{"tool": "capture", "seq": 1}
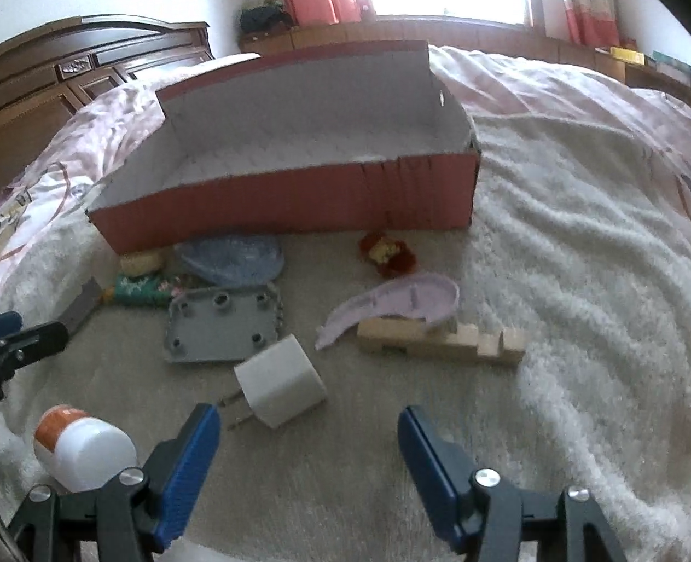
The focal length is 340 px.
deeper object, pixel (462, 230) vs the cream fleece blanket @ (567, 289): pixel (462, 230)
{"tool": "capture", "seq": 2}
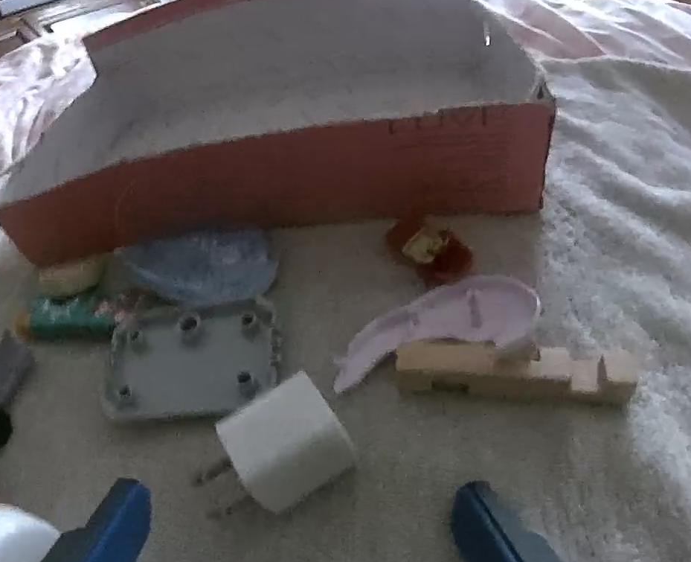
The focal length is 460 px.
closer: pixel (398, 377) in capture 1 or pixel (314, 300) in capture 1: pixel (398, 377) in capture 1
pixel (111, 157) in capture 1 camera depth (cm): 51
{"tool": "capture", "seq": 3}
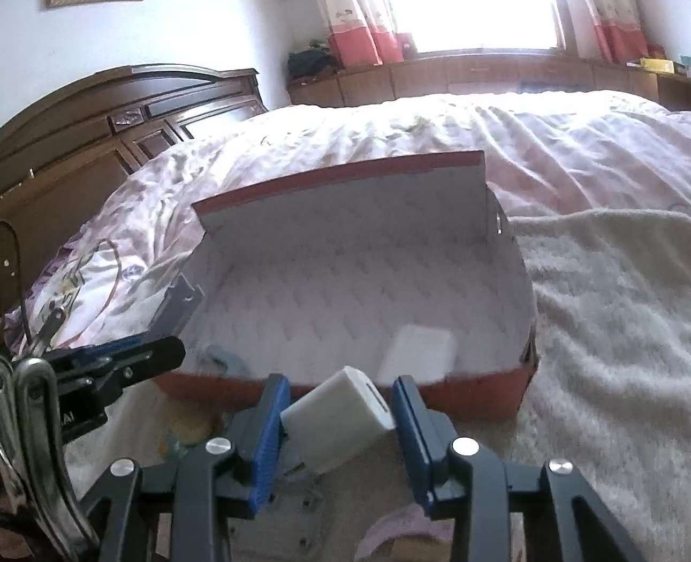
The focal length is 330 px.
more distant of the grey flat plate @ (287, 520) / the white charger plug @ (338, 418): grey flat plate
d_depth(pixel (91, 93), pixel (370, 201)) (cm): 53
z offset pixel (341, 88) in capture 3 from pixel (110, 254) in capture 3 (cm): 163
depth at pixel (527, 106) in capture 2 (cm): 15
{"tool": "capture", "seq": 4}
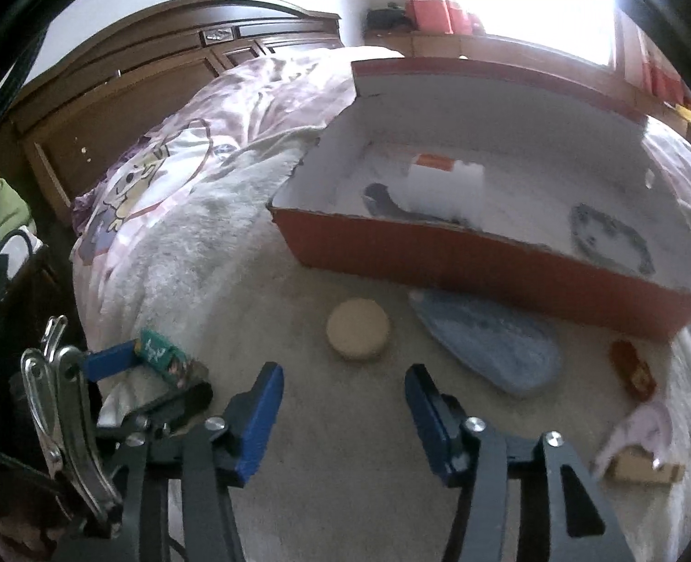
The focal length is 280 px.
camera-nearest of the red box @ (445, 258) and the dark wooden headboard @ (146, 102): red box
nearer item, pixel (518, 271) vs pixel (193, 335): pixel (518, 271)
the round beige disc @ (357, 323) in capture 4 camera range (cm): 14
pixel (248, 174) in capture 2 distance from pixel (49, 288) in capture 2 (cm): 11
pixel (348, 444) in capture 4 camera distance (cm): 11
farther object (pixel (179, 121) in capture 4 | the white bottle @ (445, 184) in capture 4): pixel (179, 121) in capture 4
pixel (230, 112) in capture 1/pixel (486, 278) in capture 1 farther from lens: pixel (230, 112) in capture 1
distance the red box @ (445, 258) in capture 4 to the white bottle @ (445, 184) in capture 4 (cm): 5
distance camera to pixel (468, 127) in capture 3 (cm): 45
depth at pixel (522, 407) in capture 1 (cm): 12
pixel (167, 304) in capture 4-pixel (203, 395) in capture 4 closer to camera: pixel (203, 395) in capture 4
